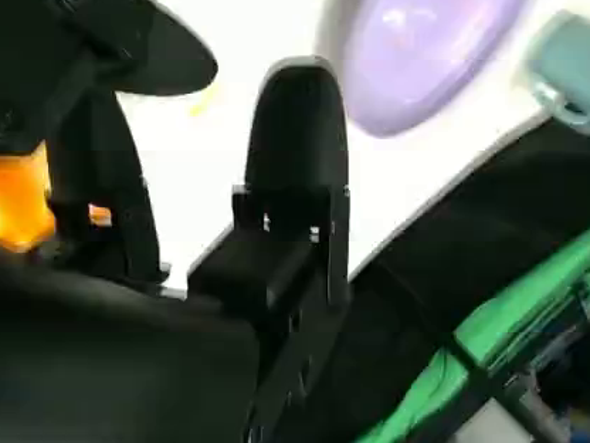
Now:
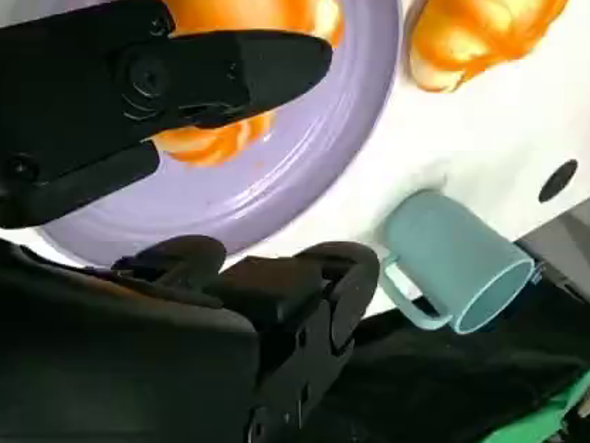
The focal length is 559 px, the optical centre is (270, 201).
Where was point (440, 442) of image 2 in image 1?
[576, 218]
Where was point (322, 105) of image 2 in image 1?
out of view
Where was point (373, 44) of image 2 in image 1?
out of view
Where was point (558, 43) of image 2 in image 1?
out of view
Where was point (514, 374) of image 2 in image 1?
out of view
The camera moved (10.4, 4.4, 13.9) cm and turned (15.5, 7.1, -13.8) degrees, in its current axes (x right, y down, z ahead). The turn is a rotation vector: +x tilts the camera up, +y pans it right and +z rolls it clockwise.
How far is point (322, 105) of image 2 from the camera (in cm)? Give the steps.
Same point in image 1: out of view, so can't triangulate
Estimated depth ≈ 30.5 cm
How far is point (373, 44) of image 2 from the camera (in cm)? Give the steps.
Same point in image 1: out of view, so can't triangulate
Estimated depth ≈ 28.5 cm
